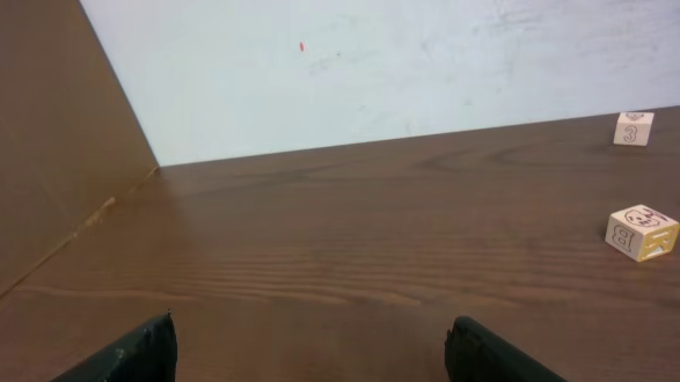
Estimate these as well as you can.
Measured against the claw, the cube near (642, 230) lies right.
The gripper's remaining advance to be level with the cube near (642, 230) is 6.8 in.
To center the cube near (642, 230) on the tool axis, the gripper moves 9.8 in right and 2.7 in down.
